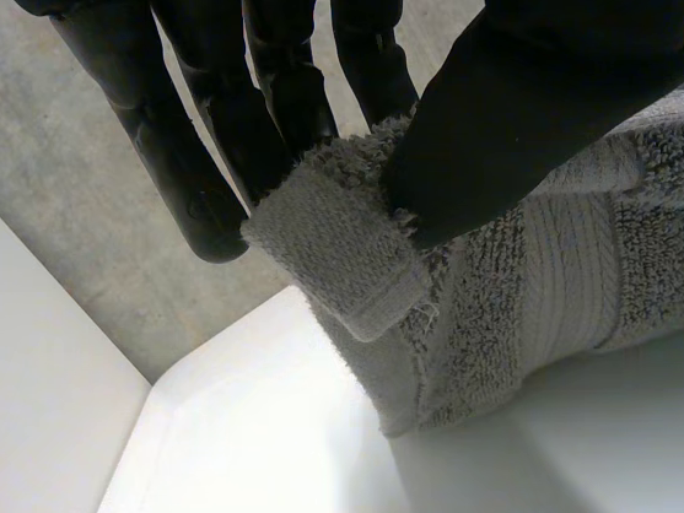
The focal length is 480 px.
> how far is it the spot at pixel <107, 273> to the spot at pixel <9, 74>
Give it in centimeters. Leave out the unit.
25.9
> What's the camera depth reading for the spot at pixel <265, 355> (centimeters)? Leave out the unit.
50.8
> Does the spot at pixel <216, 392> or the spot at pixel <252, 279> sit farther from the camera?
spot at pixel <252, 279>
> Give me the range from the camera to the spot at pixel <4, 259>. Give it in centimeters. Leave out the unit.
55.5
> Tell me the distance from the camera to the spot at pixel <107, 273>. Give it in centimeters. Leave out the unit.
63.6
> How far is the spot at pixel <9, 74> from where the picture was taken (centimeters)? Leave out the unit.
56.4
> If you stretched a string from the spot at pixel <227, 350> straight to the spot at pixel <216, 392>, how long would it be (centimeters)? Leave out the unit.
9.7
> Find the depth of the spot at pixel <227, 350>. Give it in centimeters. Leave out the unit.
59.3
